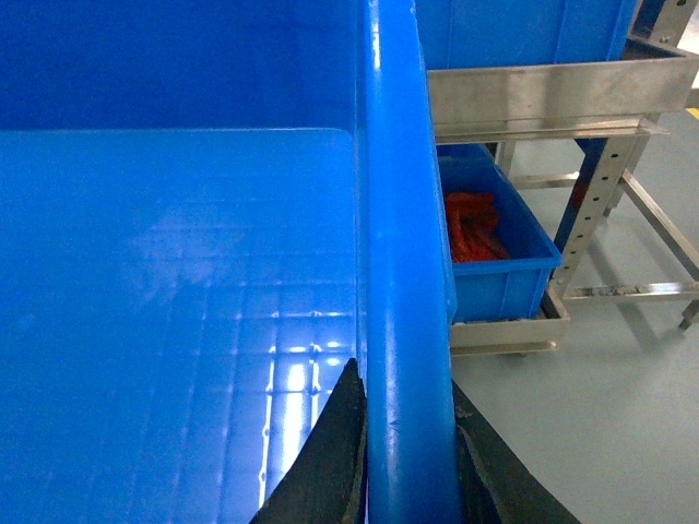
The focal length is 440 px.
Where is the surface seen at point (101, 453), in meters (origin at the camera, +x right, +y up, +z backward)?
(-0.130, -0.092, -0.219)

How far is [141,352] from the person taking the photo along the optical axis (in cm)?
24.5

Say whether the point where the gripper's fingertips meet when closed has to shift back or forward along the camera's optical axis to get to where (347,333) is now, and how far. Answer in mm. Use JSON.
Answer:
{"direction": "forward", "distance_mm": 151}

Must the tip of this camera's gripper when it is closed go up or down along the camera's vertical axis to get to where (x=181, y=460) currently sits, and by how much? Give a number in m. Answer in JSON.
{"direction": "down", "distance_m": 0.072}

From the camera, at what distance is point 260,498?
207 millimetres

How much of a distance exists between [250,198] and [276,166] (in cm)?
2.9

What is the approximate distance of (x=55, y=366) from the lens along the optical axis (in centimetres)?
24.0

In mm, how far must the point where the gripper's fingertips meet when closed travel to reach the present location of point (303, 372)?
148

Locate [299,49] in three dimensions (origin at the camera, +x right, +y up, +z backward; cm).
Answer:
(-3.6, 13.7, -26.8)

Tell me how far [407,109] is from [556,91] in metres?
0.574

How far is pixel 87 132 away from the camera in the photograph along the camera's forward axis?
31.8cm

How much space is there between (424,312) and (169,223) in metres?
0.243

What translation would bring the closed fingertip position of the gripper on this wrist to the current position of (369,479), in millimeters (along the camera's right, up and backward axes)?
(-7, -12, 27)

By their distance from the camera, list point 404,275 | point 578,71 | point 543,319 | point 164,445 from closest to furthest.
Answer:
point 404,275, point 164,445, point 578,71, point 543,319

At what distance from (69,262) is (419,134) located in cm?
25.8

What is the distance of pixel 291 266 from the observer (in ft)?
0.892

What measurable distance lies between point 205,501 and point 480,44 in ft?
1.824

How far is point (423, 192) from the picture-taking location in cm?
10.0

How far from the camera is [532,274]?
890mm

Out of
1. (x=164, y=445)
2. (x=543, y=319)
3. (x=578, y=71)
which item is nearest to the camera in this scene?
(x=164, y=445)

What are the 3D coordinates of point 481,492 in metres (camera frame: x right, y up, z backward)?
(0.020, -0.036, -0.070)

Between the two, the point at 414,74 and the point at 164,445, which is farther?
the point at 164,445

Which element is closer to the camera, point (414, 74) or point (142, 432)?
point (414, 74)

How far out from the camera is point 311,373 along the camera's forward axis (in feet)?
0.787

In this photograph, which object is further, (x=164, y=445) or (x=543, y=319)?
(x=543, y=319)

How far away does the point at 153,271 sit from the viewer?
26.9cm

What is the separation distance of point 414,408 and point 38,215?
30.9 cm
